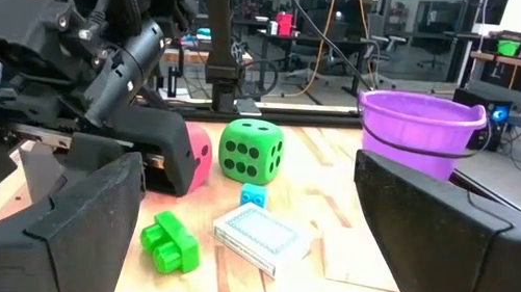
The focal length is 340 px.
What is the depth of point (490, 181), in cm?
235.6
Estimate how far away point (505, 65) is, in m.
3.05
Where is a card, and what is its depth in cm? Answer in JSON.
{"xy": [262, 233], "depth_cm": 36.8}
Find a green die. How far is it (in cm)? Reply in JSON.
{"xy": [252, 150], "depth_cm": 48.6}
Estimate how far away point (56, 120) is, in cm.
21.1
